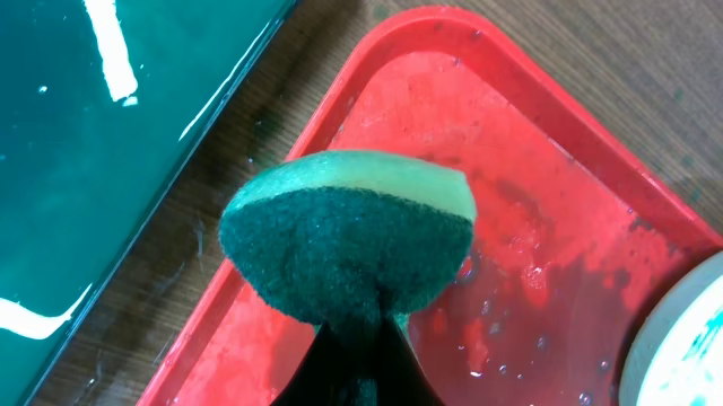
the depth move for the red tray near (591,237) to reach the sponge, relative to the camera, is closer
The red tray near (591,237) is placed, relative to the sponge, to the right in this shot.
